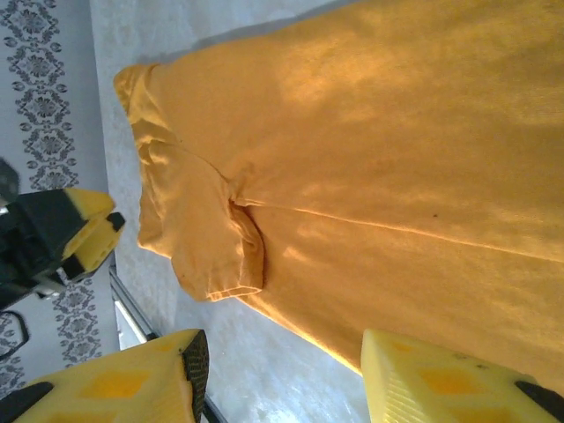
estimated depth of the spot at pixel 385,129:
17.0 cm.
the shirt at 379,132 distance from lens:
17.2 cm.
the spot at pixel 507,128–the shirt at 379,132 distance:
5.6 cm.
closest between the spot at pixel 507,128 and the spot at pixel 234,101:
The spot at pixel 507,128.
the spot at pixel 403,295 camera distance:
17.9 cm.
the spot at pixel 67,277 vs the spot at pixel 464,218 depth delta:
17.9 cm.
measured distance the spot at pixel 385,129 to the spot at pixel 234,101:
12.0 cm.
